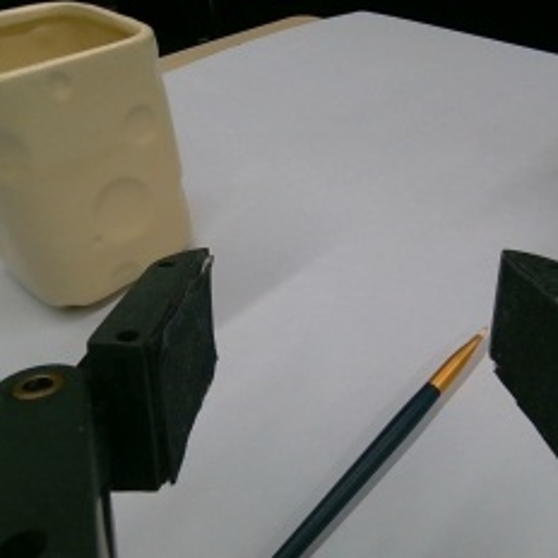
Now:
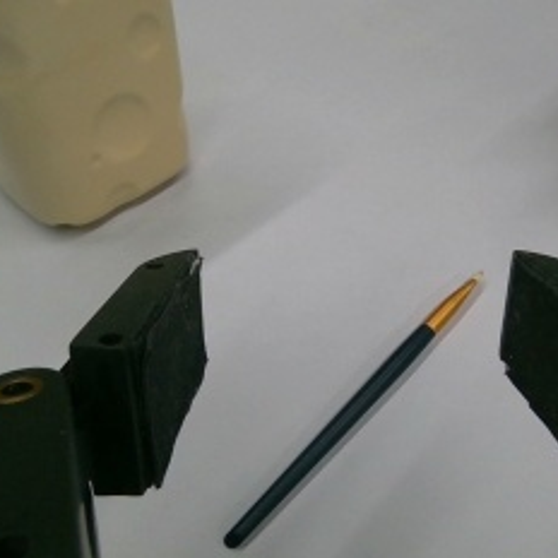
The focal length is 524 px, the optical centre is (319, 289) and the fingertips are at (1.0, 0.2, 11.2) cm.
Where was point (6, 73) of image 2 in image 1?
[11, 162]
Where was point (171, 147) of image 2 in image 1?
[173, 227]
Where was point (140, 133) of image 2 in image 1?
[140, 214]
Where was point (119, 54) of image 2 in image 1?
[116, 141]
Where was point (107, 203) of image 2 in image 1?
[111, 282]
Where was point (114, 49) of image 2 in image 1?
[111, 137]
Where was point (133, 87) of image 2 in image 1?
[131, 172]
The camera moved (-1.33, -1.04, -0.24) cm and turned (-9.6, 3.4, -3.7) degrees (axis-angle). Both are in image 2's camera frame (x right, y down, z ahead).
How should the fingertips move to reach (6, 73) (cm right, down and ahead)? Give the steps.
Same point in image 1: (11, 162)
Lens distortion: small
With the camera's turn undone = (11, 162) rotated by (9.6, -3.4, 3.7) degrees = (-41, 34)
Shift in x = -41 - 6 = -47 px
Pixels from centre = -41 - 319 = -360 px
Depth = (focal length × move right - pixels from centre × move ahead) / shift = (524 × (-1.33) - (-360) × (-0.24)) / (-47) = (-696.92 - 86.4) / (-47) = -783.32 / (-47) = 16.7 cm
Right of the camera ≈ -10.1 cm
Down from the camera ≈ -7.0 cm
From the fingertips = (right, down, depth) - fingertips = (-10.1, -7.0, 16.7) - (1.0, 0.2, 11.2) = (-11.1, -7.2, 5.5) cm
Between the fingers? no
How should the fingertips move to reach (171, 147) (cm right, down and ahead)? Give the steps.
Same point in image 1: (173, 227)
Lens distortion: small
With the camera's turn undone = (173, 227) rotated by (9.6, -3.4, 3.7) degrees = (140, 122)
Shift in x = 140 - 171 = -31 px
Pixels from centre = 140 - 319 = -179 px
Depth = (focal length × move right - pixels from centre × move ahead) / shift = (524 × (-1.33) - (-179) × (-0.24)) / (-31) = (-696.92 - 42.96) / (-31) = -739.88 / (-31) = 23.9 cm
Right of the camera = (x - centre x) × depth / focal length = (171 - 319) × 23.9 / 524 = -6.8 cm
Down from the camera = (y - centre y) × depth / focal length = (147 - 289) × 23.9 / 524 = -6.5 cm
From the fingertips = (right, down, depth) - fingertips = (-6.8, -6.5, 23.9) - (1.0, 0.2, 11.2) = (-7.8, -6.7, 12.7) cm
Between the fingers? no
